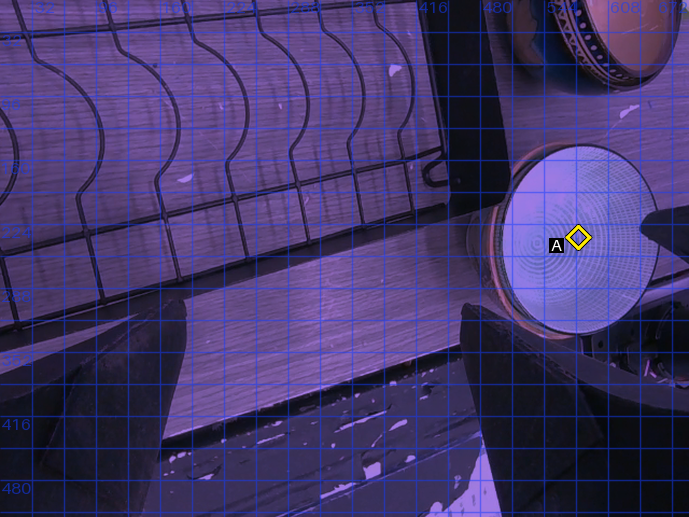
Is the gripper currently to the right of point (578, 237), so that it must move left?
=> Nope.
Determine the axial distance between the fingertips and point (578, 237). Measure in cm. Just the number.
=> 11.4
